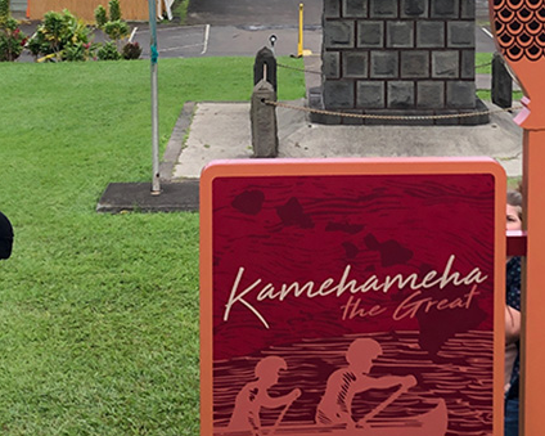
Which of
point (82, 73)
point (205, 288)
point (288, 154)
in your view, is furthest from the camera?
point (82, 73)

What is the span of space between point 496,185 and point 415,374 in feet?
2.36

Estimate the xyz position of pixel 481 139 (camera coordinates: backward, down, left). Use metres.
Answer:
(-13.02, -0.83, -2.22)

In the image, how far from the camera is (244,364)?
4312 millimetres

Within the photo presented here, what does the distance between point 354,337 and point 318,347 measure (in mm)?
129

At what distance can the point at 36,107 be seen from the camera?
16.7 metres

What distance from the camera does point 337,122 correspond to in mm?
13419

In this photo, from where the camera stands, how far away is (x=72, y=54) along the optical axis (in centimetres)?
2242

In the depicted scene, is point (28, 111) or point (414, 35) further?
point (28, 111)

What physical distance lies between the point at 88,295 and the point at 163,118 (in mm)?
7053

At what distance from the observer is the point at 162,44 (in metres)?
29.6

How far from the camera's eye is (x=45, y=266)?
9523 mm

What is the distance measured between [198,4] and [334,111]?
26.2 meters

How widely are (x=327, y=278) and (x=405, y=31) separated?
30.4 feet

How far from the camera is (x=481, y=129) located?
43.6 feet

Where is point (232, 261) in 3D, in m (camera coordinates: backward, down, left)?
(-4.26, 0.15, 0.14)

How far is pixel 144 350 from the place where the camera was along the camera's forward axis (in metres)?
7.76

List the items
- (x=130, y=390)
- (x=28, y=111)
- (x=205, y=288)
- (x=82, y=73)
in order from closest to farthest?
(x=205, y=288) → (x=130, y=390) → (x=28, y=111) → (x=82, y=73)

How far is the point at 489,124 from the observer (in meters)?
13.5

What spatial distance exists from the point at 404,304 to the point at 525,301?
442 millimetres

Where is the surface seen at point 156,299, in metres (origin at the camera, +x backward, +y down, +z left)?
(-8.76, 0.56, 0.81)

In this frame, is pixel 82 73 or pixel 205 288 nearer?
pixel 205 288

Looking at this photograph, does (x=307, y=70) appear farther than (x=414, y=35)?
Yes
